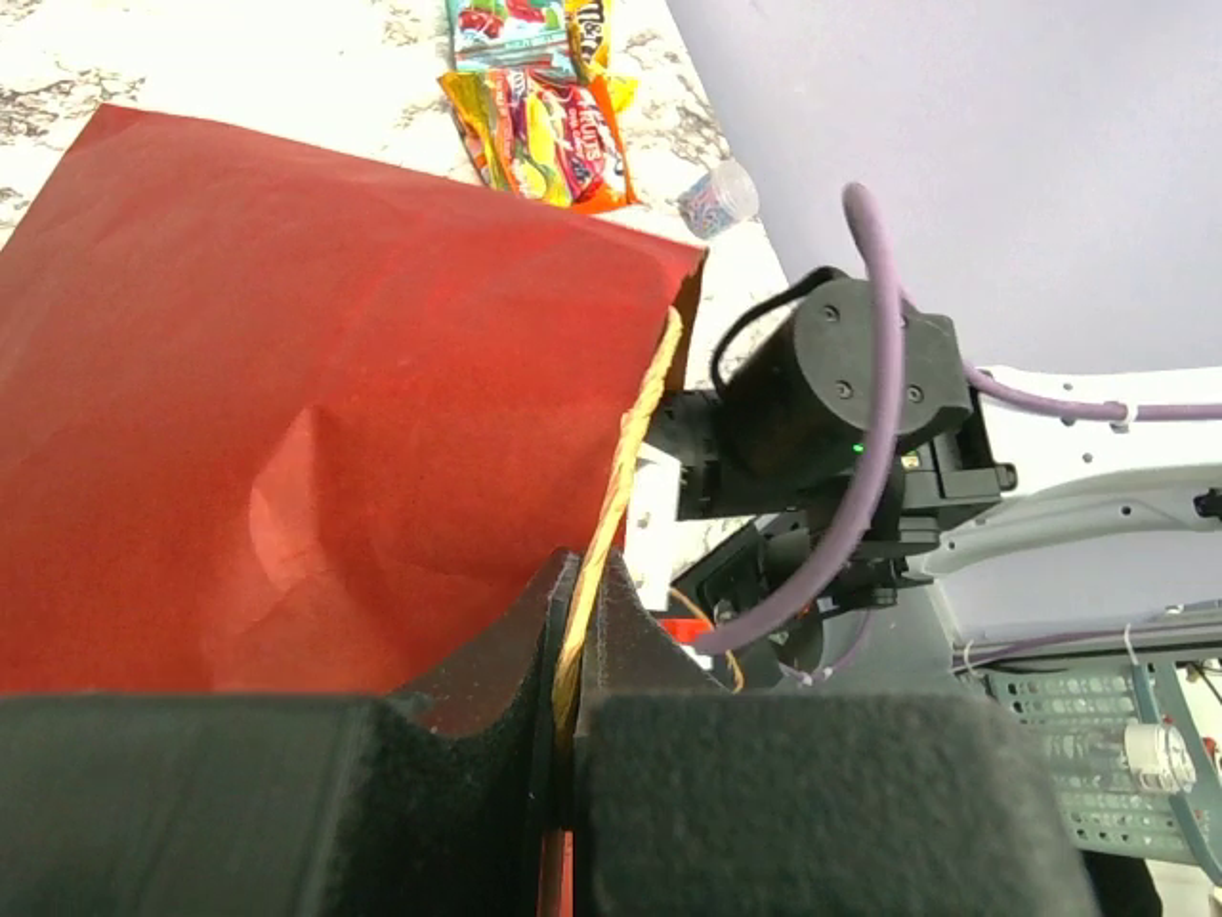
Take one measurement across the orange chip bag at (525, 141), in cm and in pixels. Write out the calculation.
True size: about 12.5 cm
Endpoints: (466, 141), (621, 141)
Size in the image = 621 - 466 = 155 px
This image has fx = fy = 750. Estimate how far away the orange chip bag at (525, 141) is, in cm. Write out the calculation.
Distance = focal length * true size / size in the image = 750 * 12.5 / 155 = 60.5 cm
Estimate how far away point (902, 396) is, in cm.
24.0
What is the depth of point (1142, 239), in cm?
66.5
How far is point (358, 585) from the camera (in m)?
0.15
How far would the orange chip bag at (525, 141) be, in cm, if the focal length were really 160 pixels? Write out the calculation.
Distance = focal length * true size / size in the image = 160 * 12.5 / 155 = 12.9 cm
